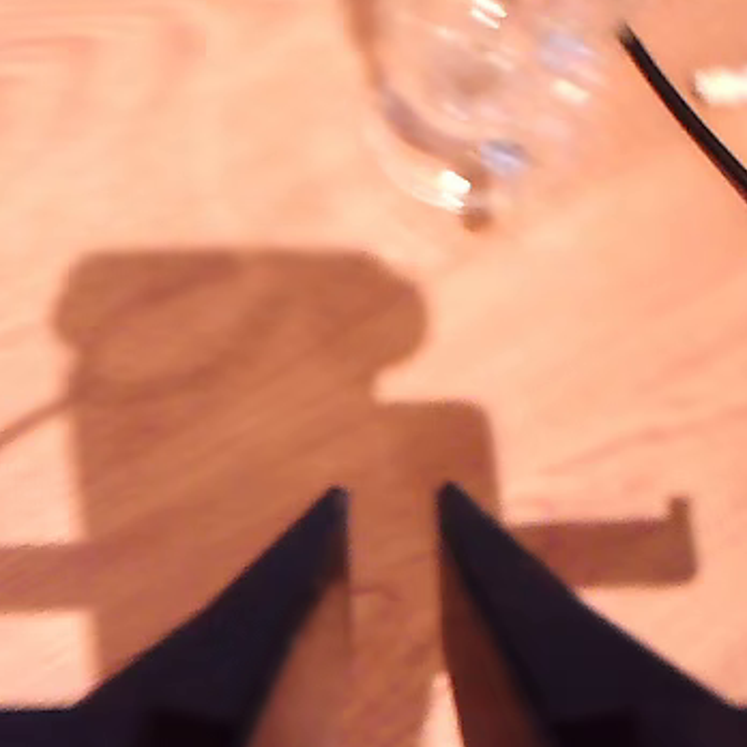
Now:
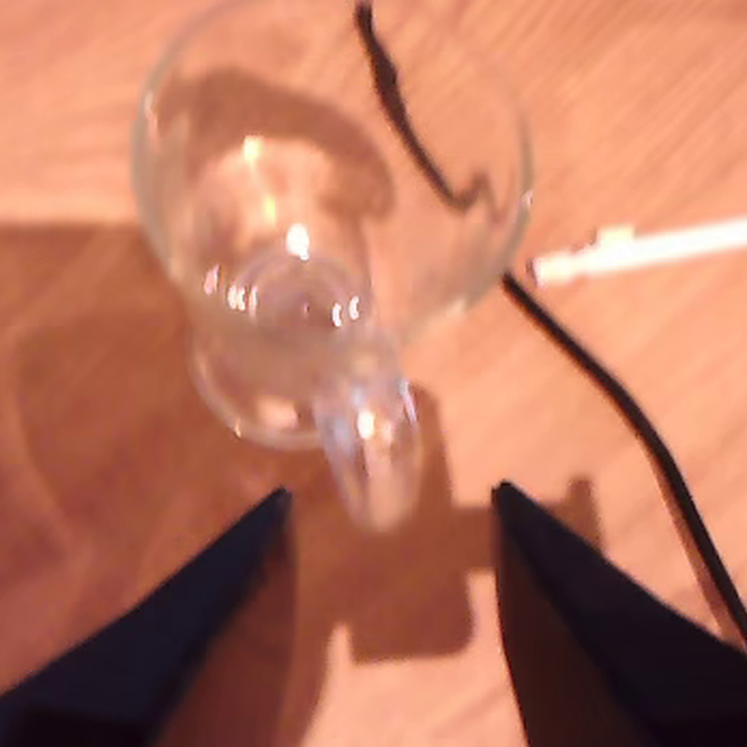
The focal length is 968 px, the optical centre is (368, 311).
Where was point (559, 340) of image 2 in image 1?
[713, 149]
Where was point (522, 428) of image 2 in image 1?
[668, 224]
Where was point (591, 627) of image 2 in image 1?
on the gripper
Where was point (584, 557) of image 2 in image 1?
on the gripper
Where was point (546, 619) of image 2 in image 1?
on the gripper
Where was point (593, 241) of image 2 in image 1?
out of view
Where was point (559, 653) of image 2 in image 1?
on the gripper
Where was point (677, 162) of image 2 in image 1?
out of view
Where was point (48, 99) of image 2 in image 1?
out of view
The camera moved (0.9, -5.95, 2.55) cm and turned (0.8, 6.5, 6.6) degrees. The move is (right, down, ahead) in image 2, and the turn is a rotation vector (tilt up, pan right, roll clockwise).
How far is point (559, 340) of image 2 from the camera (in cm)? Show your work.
In image 1: (713, 149)
Lens distortion: small
Without the rotation = (713, 149) rotated by (-0.8, -6.5, -6.6) degrees = (574, 137)
Disparity in y = 137 - 340 = -203 px
Pixels from centre = 137 - 311 = -174 px
Depth = (focal length * move down - pixels from centre * move ahead) / disparity = (968 * (-5.95) - (-174) * 2.55) / (-203) = (-5759.6 - (-443.7)) / (-203) = -5315.9 / (-203) = 26.2 cm
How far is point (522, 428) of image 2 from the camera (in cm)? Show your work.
In image 1: (668, 224)
Lens distortion: small
Without the rotation = (668, 224) rotated by (-0.8, -6.5, -6.6) degrees = (540, 213)
Disparity in y = 213 - 428 = -215 px
Pixels from centre = 213 - 311 = -98 px
Depth = (focal length * move down - pixels from centre * move ahead) / disparity = (968 * (-5.95) - (-98) * 2.55) / (-215) = (-5759.6 - (-249.9)) / (-215) = -5509.7 / (-215) = 25.6 cm
